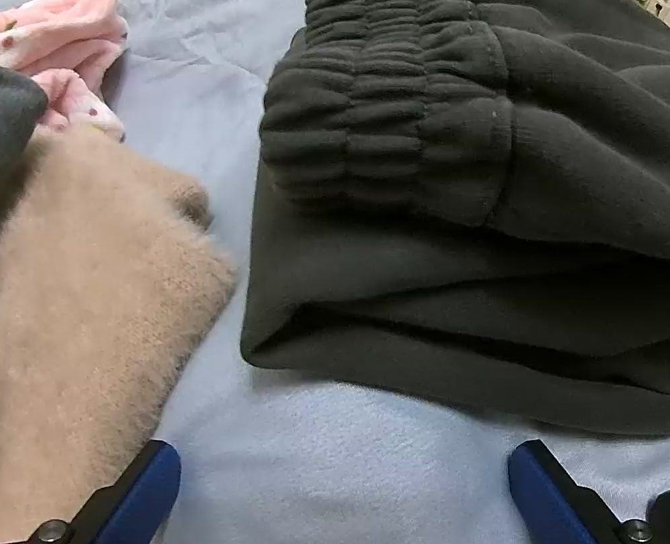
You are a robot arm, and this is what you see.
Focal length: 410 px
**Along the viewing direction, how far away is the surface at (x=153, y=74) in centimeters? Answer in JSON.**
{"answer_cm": 27.5}

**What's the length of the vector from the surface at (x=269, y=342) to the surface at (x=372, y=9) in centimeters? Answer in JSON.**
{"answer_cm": 8.7}

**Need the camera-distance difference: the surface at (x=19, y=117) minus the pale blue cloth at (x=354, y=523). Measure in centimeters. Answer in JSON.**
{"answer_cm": 4.1}

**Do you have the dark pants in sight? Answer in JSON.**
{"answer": true}

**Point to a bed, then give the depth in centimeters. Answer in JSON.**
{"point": [193, 55], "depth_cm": 27.5}

